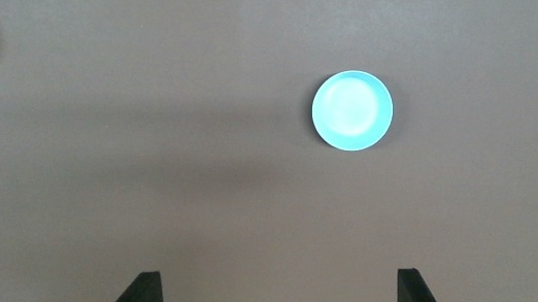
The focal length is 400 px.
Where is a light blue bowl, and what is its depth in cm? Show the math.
Position in the image: (354, 111)
Edge pixels: (311, 110), (393, 110)
Size in the image = 393 - 311 = 82 px
Physical size: about 12.5 cm
Depth = focal length * physical size / size in the image = 400 * 12.5 / 82 = 61.0 cm
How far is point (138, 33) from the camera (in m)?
0.614
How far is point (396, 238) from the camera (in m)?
0.685
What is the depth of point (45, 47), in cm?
61.8
